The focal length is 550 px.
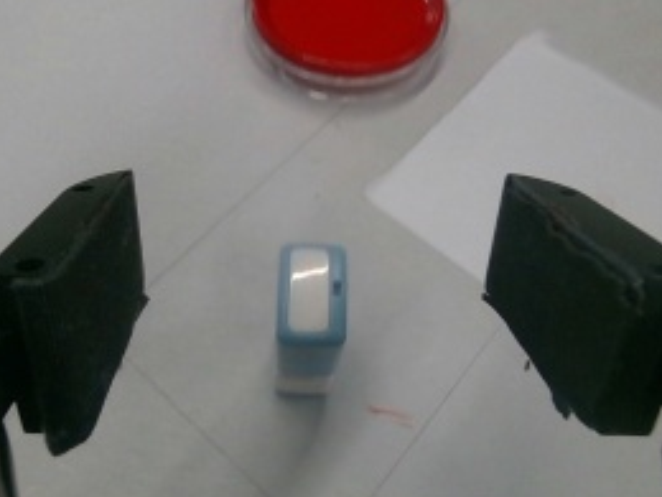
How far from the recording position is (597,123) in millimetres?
219

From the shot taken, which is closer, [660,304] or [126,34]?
[660,304]

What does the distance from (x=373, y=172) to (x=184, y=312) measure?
0.083 metres

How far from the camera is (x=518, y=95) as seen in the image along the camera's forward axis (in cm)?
22.2

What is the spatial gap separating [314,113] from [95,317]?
0.467 feet

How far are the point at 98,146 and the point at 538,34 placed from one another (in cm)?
18.2

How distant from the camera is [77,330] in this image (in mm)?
80

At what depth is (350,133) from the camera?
207 millimetres

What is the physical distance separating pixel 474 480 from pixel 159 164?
14.4 cm

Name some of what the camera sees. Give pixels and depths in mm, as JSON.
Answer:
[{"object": "round red dish", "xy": [347, 16], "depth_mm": 216}, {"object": "white paper sheet", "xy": [607, 149], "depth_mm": 214}, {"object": "small blue-and-white block", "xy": [311, 307], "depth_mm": 112}]

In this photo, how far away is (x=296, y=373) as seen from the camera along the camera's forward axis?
13.4 centimetres

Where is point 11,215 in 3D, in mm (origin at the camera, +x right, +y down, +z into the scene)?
(-109, -11, 180)

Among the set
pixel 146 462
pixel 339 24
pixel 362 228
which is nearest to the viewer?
pixel 146 462

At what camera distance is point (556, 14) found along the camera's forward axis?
0.802ft

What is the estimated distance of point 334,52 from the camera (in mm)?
207

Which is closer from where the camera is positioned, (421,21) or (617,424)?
(617,424)

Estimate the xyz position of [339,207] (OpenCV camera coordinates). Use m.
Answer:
(0.002, -0.014, 0.193)

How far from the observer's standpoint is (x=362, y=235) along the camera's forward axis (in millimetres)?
189
